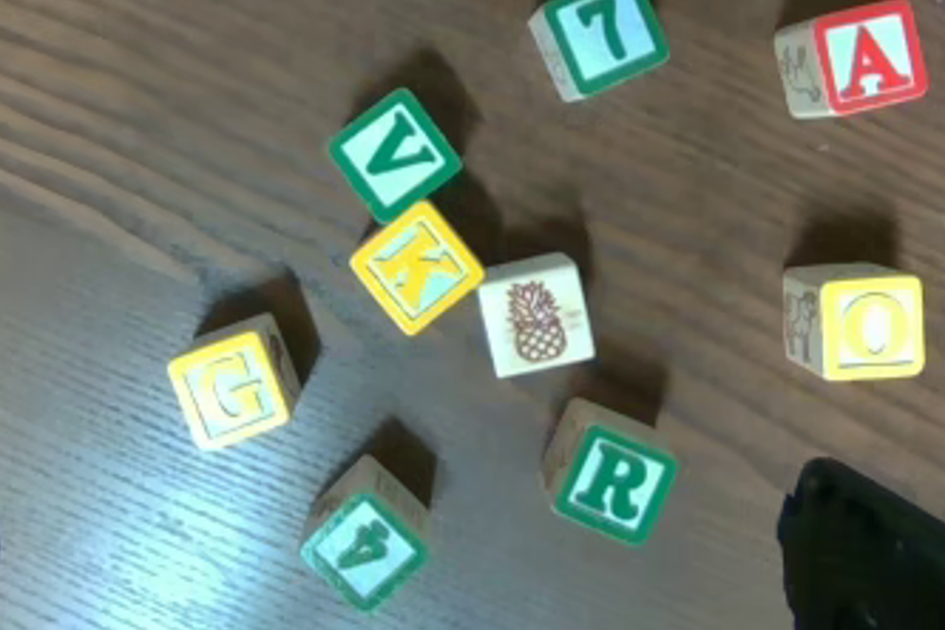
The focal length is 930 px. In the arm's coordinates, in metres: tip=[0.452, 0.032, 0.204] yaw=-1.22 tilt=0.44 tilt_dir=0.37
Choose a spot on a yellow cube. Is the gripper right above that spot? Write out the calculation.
Yellow cube: pixel (415, 268)
Going straight down, the gripper lands at: (381, 291)
Gap right in the picture ≈ 0.010 m
Gap up in the picture ≈ 0.007 m
Picture right, in the arm's axes = (cos(yaw), sin(yaw)) = (cos(-1.22), sin(-1.22)) = (0.344, -0.939)
Picture up, in the arm's axes = (-sin(yaw), cos(yaw)) = (0.939, 0.344)
Move = gap right · picture right + gap up · picture up = 0.010 · (0.344, -0.939) + 0.007 · (0.939, 0.344) = (0.010, -0.007) m
Goal = tip + move = (0.452, 0.032) + (0.010, -0.007) = (0.462, 0.025) m
Length of the move = √(0.010² + (-0.007)²) = 0.012 m
Lined up (within 0.02 m)? 0.012 < 0.02, so yes
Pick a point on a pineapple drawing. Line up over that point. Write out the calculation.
Pineapple drawing: pixel (540, 341)
Going straight down, the gripper lands at: (381, 291)
Gap right in the picture ≈ 0.048 m
Gap up in the picture ≈ -0.014 m
Picture right, in the arm's axes = (cos(yaw), sin(yaw)) = (cos(-1.22), sin(-1.22)) = (0.344, -0.939)
Picture up, in the arm's axes = (-sin(yaw), cos(yaw)) = (0.939, 0.344)
Move = gap right · picture right + gap up · picture up = 0.048 · (0.344, -0.939) + (-0.014) · (0.939, 0.344) = (0.003, -0.050) m
Goal = tip + move = (0.452, 0.032) + (0.003, -0.050) = (0.455, -0.018) m
Length of the move = √(0.003² + (-0.050)²) = 0.050 m
Lined up before the move (within 0.02 m)? 0.050 ≥ 0.02, so no
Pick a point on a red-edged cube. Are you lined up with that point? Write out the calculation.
Red-edged cube: pixel (849, 55)
Going straight down, the gripper lands at: (381, 291)
Gap right in the picture ≈ 0.137 m
Gap up in the picture ≈ 0.071 m
Picture right, in the arm's axes = (cos(yaw), sin(yaw)) = (cos(-1.22), sin(-1.22)) = (0.344, -0.939)
Picture up, in the arm's axes = (-sin(yaw), cos(yaw)) = (0.939, 0.344)
Move = gap right · picture right + gap up · picture up = 0.137 · (0.344, -0.939) + 0.071 · (0.939, 0.344) = (0.114, -0.104) m
Goal = tip + move = (0.452, 0.032) + (0.114, -0.104) = (0.566, -0.072) m
Length of the move = √(0.114² + (-0.104)²) = 0.154 m
Lined up (within 0.02 m)? 0.154 ≥ 0.02, so no
